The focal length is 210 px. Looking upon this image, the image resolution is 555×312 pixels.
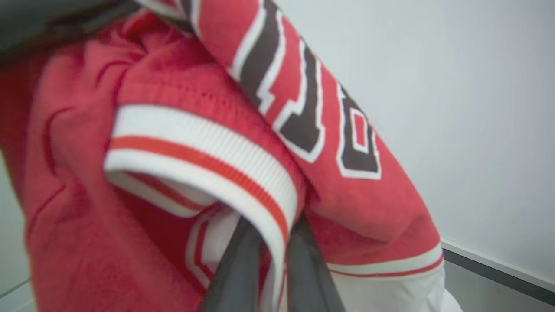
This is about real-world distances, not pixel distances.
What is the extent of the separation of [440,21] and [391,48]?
0.10 meters

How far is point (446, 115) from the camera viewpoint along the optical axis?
454 millimetres

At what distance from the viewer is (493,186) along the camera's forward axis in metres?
0.45

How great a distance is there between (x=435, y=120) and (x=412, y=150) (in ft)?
0.30

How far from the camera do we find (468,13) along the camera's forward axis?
0.36 metres

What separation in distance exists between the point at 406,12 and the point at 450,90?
0.619 ft

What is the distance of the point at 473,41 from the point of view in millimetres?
372

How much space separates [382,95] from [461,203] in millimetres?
339

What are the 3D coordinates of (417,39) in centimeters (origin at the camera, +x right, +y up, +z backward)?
(30.4, 28.5, -43.1)

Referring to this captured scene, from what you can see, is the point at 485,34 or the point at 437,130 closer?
the point at 485,34

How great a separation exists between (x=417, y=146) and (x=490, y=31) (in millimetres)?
260

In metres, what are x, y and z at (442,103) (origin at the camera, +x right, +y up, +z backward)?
(0.372, 0.154, -0.449)

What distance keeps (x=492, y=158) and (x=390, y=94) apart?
0.26m

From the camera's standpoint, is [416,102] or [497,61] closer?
[497,61]

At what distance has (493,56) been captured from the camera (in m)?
0.36

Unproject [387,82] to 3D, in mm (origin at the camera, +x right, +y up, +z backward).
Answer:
(276, 222, -507)

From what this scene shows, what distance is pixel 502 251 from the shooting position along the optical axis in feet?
1.59

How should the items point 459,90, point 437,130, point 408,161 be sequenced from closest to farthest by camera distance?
point 459,90 → point 437,130 → point 408,161

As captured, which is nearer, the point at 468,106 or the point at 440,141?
the point at 468,106

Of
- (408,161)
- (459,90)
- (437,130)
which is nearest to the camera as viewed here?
(459,90)

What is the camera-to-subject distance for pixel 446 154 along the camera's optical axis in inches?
19.18

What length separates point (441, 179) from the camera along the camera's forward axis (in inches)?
20.43

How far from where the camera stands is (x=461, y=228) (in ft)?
1.76
